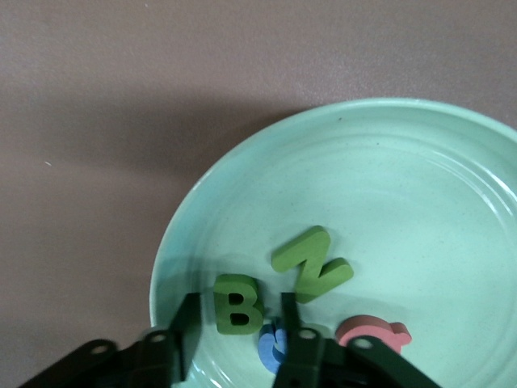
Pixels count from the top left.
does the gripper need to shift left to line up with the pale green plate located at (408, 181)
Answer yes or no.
no
